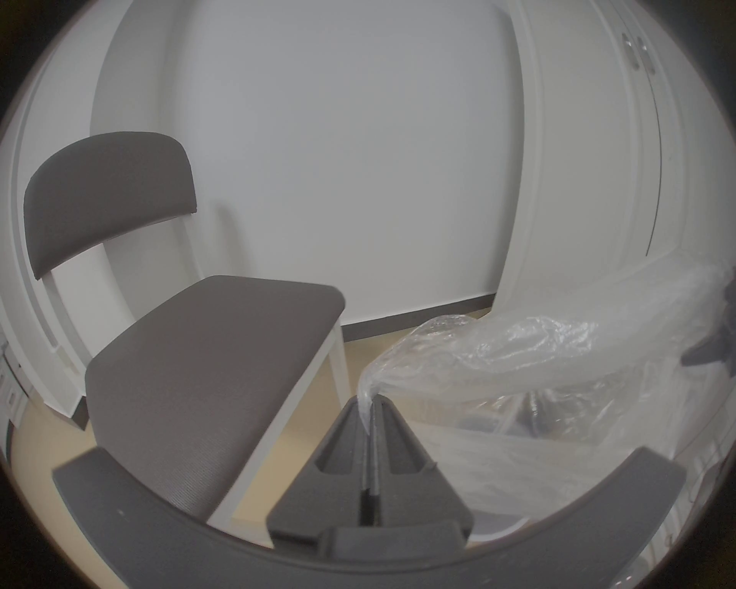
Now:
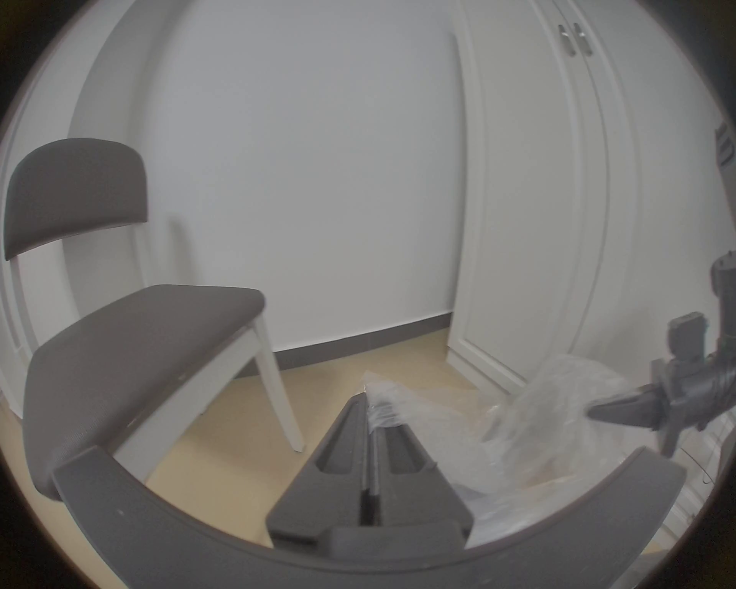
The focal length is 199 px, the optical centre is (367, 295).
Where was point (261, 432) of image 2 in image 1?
[315, 406]
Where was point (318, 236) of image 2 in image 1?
[369, 219]
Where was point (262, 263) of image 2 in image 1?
[314, 246]
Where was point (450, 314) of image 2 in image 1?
[492, 295]
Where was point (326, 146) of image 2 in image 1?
[377, 125]
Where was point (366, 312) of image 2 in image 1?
[411, 292]
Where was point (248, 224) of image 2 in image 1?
[299, 209]
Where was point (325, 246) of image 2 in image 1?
[376, 229]
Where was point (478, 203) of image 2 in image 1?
[533, 195]
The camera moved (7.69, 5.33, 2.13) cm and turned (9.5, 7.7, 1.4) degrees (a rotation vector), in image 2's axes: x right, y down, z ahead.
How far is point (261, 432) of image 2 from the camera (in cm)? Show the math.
In image 1: (315, 406)
Lens distortion: too large to triangulate
Estimated depth ≈ 45.9 cm
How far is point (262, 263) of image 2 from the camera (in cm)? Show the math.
In image 1: (314, 246)
Lens distortion: too large to triangulate
Estimated depth ≈ 57.7 cm
